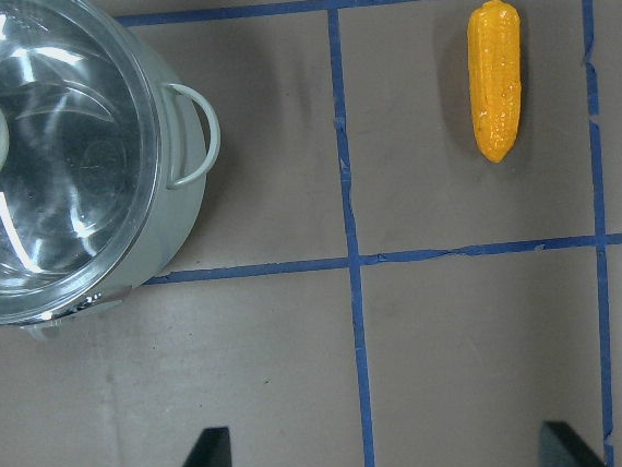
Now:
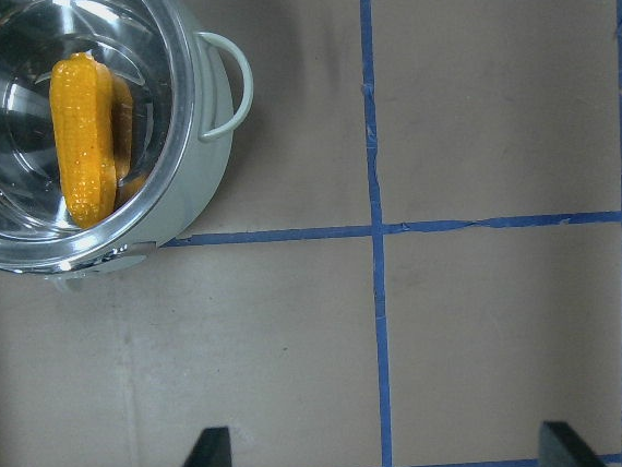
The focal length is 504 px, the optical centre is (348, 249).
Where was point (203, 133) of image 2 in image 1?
[172, 182]
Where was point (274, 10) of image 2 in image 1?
[244, 48]
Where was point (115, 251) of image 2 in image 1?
[89, 299]
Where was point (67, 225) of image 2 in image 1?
[40, 270]
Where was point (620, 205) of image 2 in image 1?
[594, 230]
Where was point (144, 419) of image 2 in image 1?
[128, 456]
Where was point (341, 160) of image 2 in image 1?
[315, 194]
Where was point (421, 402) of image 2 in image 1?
[404, 430]
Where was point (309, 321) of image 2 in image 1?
[289, 354]
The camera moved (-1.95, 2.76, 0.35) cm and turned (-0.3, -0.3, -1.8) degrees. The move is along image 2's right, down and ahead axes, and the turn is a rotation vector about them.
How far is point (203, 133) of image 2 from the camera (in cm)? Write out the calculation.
Same point in image 1: (172, 182)
Lens distortion: small
Corrected for the turn = (172, 182) rotated by (0.3, 0.3, 1.8) degrees = (177, 174)
Disparity in y = 174 - 133 = 41 px
Pixels from centre = 174 - 249 = -75 px
Depth = (focal length * move down - pixels from centre * move ahead) / disparity = (504 * 2.76 - (-75) * 0.35) / 41 = (1391.04 - (-26.25)) / 41 = 1417.29 / 41 = 34.6 cm
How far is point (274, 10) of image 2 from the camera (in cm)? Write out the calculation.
Same point in image 1: (244, 48)
Lens distortion: small
Corrected for the turn = (244, 48) rotated by (0.3, 0.3, 1.8) degrees = (253, 42)
Disparity in y = 42 - 10 = 32 px
Pixels from centre = 42 - 249 = -207 px
Depth = (focal length * move down - pixels from centre * move ahead) / disparity = (504 * 2.76 - (-207) * 0.35) / 32 = (1391.04 - (-72.45)) / 32 = 1463.49 / 32 = 45.7 cm
